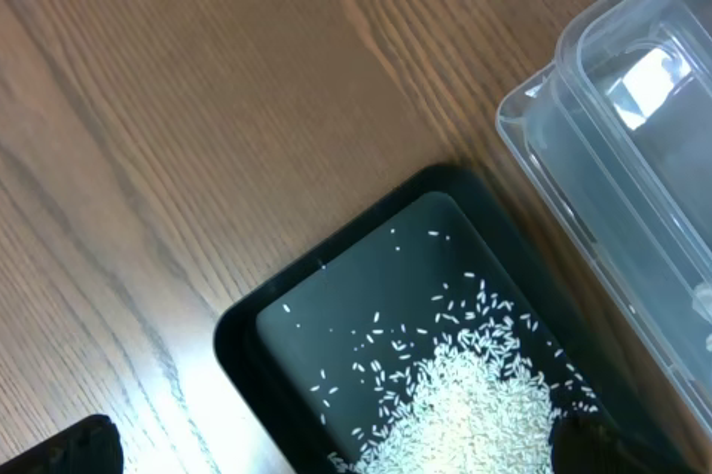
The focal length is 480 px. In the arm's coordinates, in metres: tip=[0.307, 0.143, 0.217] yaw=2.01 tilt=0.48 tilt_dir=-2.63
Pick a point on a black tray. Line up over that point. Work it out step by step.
Black tray: at (293, 332)
Where the gripper would land: (341, 328)
Error right in the picture ~ -0.033 m
Error up in the picture ~ -0.003 m
Picture right, in the arm's axes = (cos(yaw), sin(yaw)) = (cos(2.01), sin(2.01)) = (-0.425, 0.905)
Picture up, in the arm's axes = (-sin(yaw), cos(yaw)) = (-0.905, -0.425)
Move = error right * picture right + error up * picture up = -0.033 * (-0.425, 0.905) + (-0.003) * (-0.905, -0.425) = (0.017, -0.029) m
Target = tip + move = (0.307, 0.143) + (0.017, -0.029) = (0.324, 0.114) m
Length of the move = sqrt(0.017**2 + (-0.029)**2) = 0.034 m
Lined up before the move (within 0.02 m)? 0.034 >= 0.02, so no
